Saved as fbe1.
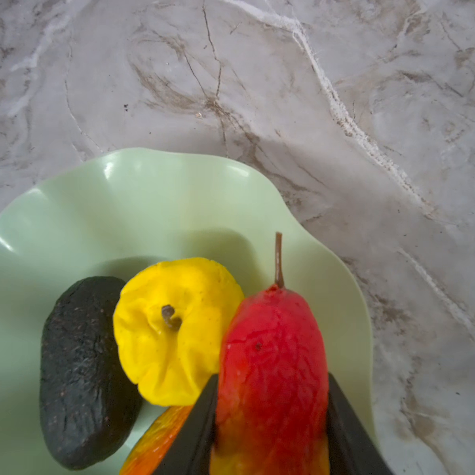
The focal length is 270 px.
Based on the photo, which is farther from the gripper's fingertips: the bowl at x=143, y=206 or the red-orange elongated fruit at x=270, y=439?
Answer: The bowl.
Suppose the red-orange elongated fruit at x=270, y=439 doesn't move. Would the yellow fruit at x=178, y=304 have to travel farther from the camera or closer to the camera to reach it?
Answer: Closer.
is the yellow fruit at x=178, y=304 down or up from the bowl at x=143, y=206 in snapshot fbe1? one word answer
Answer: Down.
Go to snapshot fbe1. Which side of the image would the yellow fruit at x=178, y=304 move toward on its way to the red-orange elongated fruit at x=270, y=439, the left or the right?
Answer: Right.
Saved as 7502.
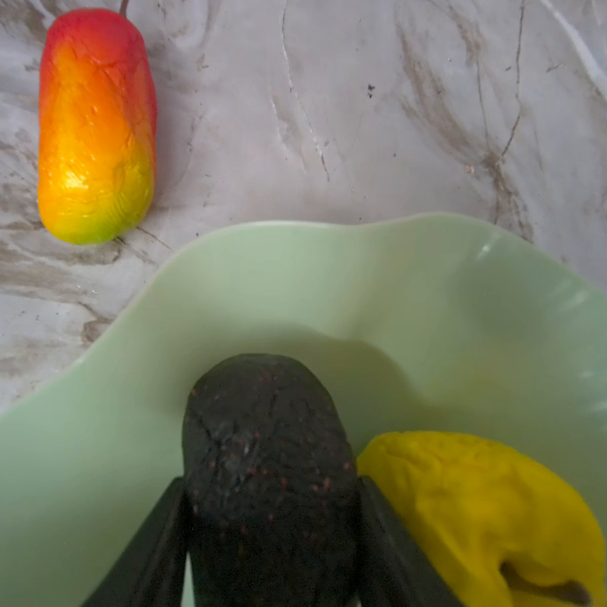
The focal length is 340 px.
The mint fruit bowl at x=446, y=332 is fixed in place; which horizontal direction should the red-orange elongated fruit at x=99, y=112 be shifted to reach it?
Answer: Right.
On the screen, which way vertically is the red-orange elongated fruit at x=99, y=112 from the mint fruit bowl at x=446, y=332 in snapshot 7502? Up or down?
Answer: Up.
